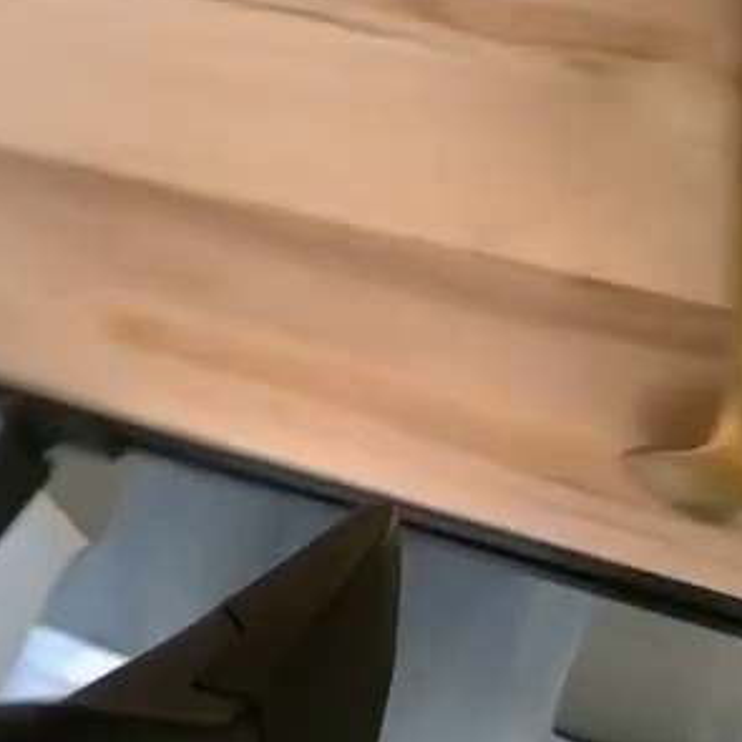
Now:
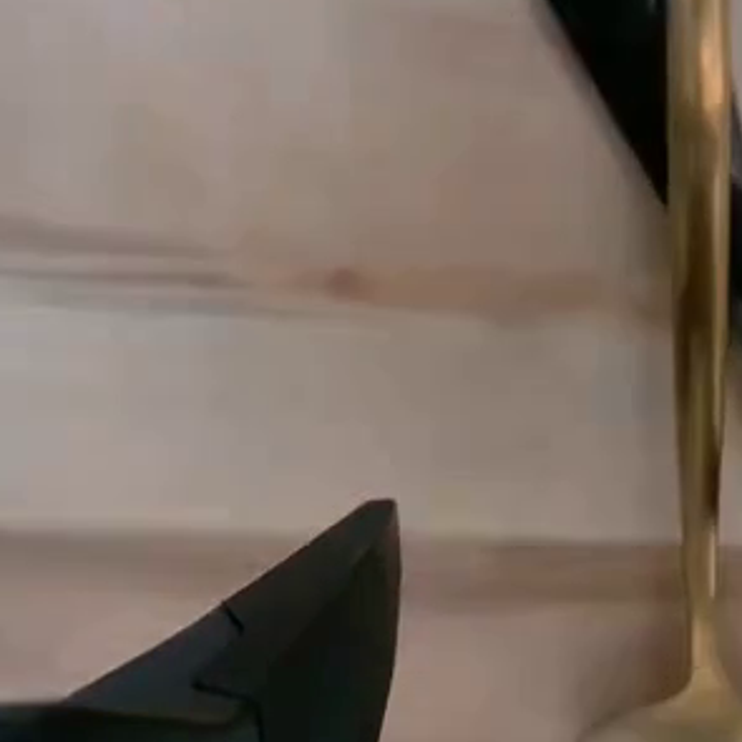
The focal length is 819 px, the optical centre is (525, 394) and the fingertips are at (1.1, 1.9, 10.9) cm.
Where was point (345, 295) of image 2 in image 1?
[430, 15]
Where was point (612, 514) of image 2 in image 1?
[674, 269]
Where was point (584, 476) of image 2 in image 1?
[647, 230]
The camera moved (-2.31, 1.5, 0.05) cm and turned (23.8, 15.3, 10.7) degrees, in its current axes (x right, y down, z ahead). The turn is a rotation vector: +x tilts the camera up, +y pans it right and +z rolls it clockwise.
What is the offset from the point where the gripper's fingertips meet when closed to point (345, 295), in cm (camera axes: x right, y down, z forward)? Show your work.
In image 1: (430, 15)
Lens distortion: small
Without the rotation = (430, 15) rotated by (-23.8, -15.3, -10.7) degrees = (176, 409)
Shift in x = 176 − 345 = -169 px
Pixels from centre = 176 − 525 = -349 px
Depth = (focal length × move right − pixels from centre × move ahead) / shift = (819 × (-2.31) − (-349) × 0.05) / (-169) = (-1891.89 − (-17.45)) / (-169) = -1874.44 / (-169) = 11.1 cm
Right of the camera = (x − centre x) × depth / focal length = (345 − 525) × 11.1 / 819 = -2.4 cm
Down from the camera = (y − centre y) × depth / focal length = (295 − 394) × 11.1 / 819 = -1.3 cm
From the fingertips = (right, down, depth) − fingertips = (-2.4, -1.3, 11.1) − (1.1, 1.9, 10.9) = (-3.5, -3.2, 0.2) cm
Between the fingers? no
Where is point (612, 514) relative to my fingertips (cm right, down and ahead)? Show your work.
In image 1: (674, 269)
Lens distortion: small
Without the rotation = (674, 269) rotated by (-23.8, -15.3, -10.7) degrees = (459, 610)
Shift in x = 459 − 612 = -153 px
Pixels from centre = 459 − 525 = -66 px
Depth = (focal length × move right − pixels from centre × move ahead) / shift = (819 × (-2.31) − (-66) × 0.05) / (-153) = (-1891.89 − (-3.3)) / (-153) = -1888.59 / (-153) = 12.3 cm
Right of the camera = (x − centre x) × depth / focal length = (612 − 525) × 12.3 / 819 = 1.3 cm
Down from the camera = (y − centre y) × depth / focal length = (514 − 394) × 12.3 / 819 = 1.8 cm
From the fingertips = (right, down, depth) − fingertips = (1.3, 1.8, 12.3) − (1.1, 1.9, 10.9) = (0.2, -0.1, 1.4) cm
Between the fingers? maybe
